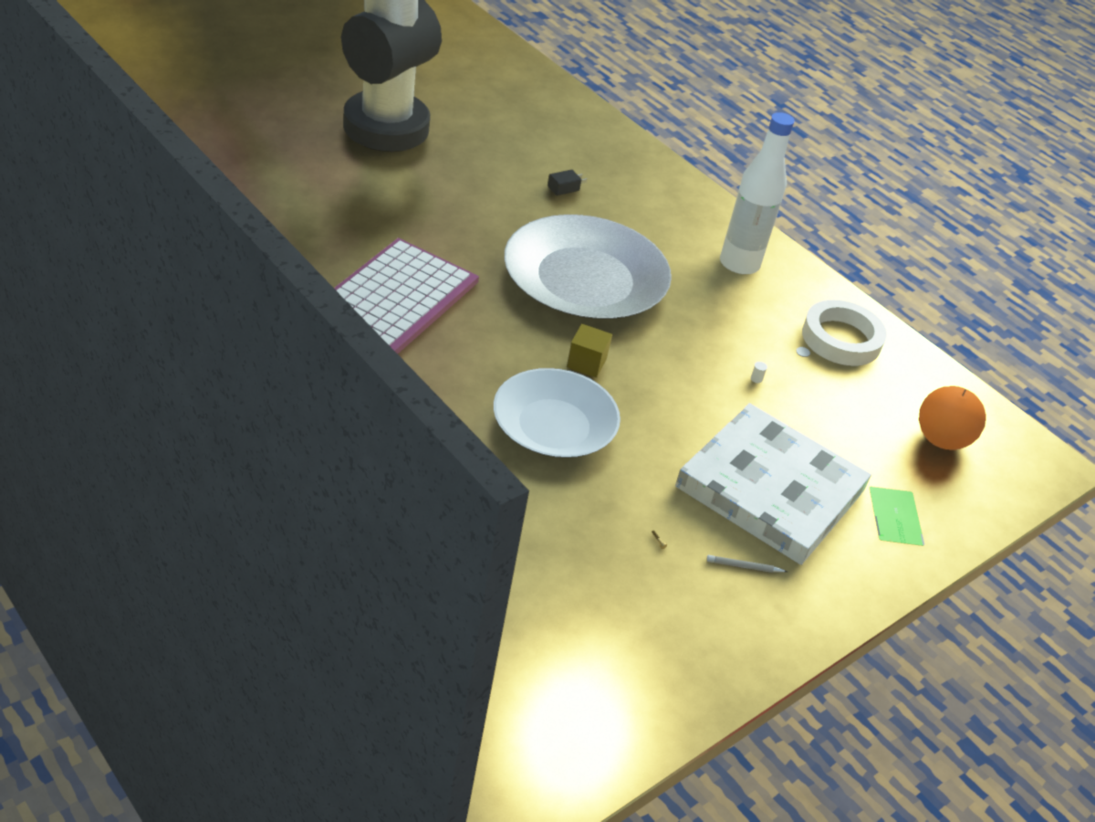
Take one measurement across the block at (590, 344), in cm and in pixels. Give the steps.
Actual size ≈ 5.5 cm
Edges: (581, 371), (596, 329)
Size in the image = √((596 − 581)² + (371 − 329)²) = 45 px
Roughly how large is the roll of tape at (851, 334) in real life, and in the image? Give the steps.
Actual size ≈ 10.7 cm
Edges: (804, 319), (882, 345)
Size in the image = √((882 − 804)² + (345 − 319)²) = 82 px
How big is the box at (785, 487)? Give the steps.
Actual size ≈ 17.3 cm
Edges: (710, 440), (838, 520)
Size in the image = √((838 − 710)² + (520 − 440)²) = 151 px
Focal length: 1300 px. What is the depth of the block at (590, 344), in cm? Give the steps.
Distance from the camera = focal length × actual size / size in the image = 1300 × 5.5 / 45 = 158.9 cm
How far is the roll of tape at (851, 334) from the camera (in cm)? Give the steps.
Distance from the camera = focal length × actual size / size in the image = 1300 × 10.7 / 82 = 169.6 cm
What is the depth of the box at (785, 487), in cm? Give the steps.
Distance from the camera = focal length × actual size / size in the image = 1300 × 17.3 / 151 = 148.9 cm
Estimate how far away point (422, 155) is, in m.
1.926
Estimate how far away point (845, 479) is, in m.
1.502
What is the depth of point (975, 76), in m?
3.940
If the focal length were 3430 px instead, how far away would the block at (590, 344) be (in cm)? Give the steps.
Distance from the camera = focal length × actual size / size in the image = 3430 × 5.5 / 45 = 419.2 cm
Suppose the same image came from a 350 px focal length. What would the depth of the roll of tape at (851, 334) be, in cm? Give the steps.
Distance from the camera = focal length × actual size / size in the image = 350 × 10.7 / 82 = 45.7 cm
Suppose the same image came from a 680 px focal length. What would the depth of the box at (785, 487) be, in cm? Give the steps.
Distance from the camera = focal length × actual size / size in the image = 680 × 17.3 / 151 = 77.9 cm
